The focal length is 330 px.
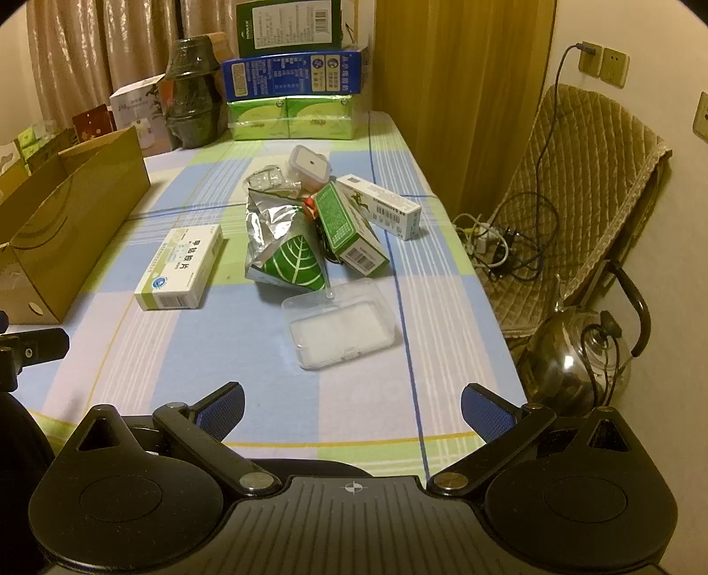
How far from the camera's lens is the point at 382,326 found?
0.294m

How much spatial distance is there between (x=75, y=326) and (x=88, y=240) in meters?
0.132

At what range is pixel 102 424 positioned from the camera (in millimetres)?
66

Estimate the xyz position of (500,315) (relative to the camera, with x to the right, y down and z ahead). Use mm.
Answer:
(351, 22, 736)

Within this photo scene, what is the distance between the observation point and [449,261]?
0.362 meters

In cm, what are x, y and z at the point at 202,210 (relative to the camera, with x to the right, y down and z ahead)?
(-22.5, -14.3, 44.3)

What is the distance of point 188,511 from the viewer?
0.145 ft

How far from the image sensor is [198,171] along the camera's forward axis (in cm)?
53.7

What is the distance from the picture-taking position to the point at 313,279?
0.316 m

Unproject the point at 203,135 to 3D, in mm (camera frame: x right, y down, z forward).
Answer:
(-327, -375, 603)

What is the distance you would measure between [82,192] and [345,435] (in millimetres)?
445

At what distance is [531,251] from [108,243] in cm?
94.1

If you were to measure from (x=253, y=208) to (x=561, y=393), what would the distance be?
1.870ft

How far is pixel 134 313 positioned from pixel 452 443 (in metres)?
0.335

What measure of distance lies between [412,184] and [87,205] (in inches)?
19.13

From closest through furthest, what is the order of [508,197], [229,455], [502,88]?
[229,455]
[502,88]
[508,197]

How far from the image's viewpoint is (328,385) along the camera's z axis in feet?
0.842

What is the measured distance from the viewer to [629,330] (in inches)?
20.53

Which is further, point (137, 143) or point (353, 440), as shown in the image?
point (137, 143)

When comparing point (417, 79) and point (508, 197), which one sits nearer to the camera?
point (417, 79)

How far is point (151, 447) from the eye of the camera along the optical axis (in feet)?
0.245

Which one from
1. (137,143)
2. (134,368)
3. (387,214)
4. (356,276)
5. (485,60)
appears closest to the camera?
(134,368)

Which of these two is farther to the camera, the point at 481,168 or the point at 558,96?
the point at 481,168
